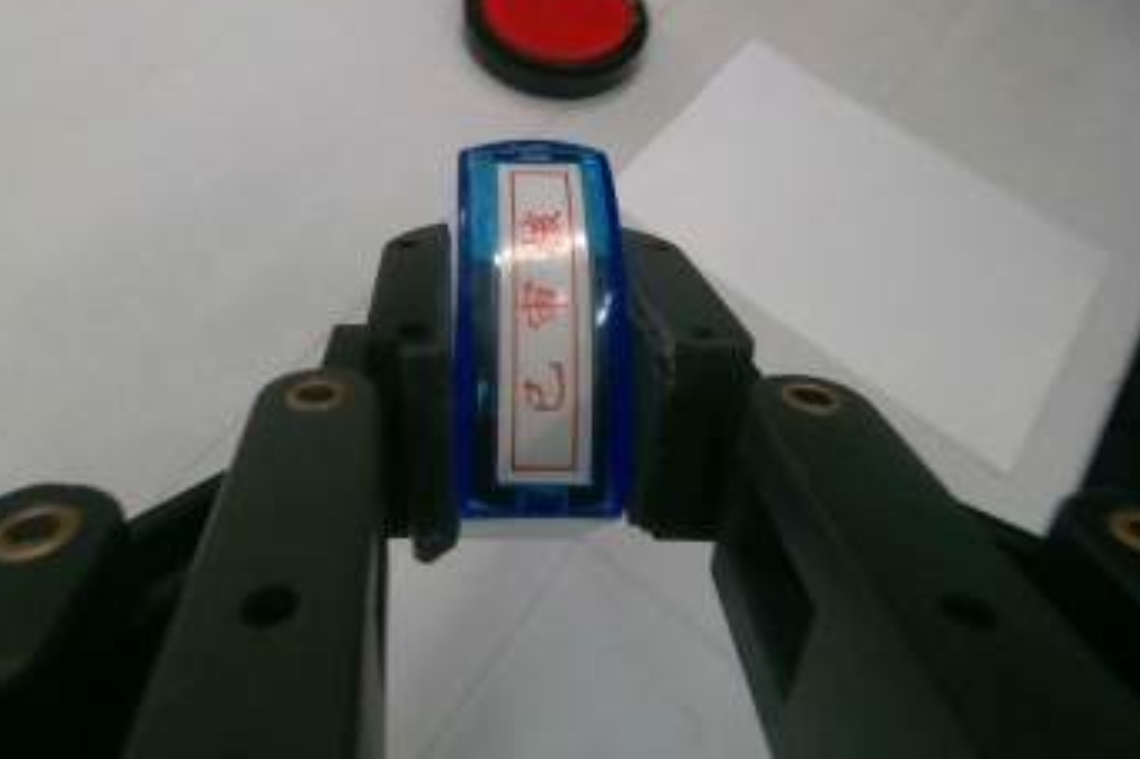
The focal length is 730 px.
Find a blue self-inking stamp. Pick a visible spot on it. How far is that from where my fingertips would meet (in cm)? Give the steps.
Where the fingertips would meet: at (506, 326), depth ≈ 10.8 cm
Blue self-inking stamp: at (539, 279), depth ≈ 10.1 cm
Forward = object depth - fingertip depth = 10.1 - 10.8 = -0.7 cm
Right of the fingertips ≈ 0.4 cm
Down from the fingertips ≈ -0.6 cm
Total distance = sqrt(forward^2 + right^2 + down^2) = sqrt((-0.7)^2 + 0.4^2 + (-0.6)^2) = 1.0 cm
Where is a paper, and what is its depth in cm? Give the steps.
Position in the image: (931, 282)
Edges: (667, 127), (1058, 365)
Size in pixels = sqrt((1058 - 667)^2 + (365 - 127)^2) = 458 px
True size ≈ 14.9 cm
Depth = focal length * true size / size in pixels = 730 * 14.9 / 458 = 23.7 cm
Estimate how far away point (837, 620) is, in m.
0.060
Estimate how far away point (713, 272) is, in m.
0.234
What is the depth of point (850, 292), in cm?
23.6
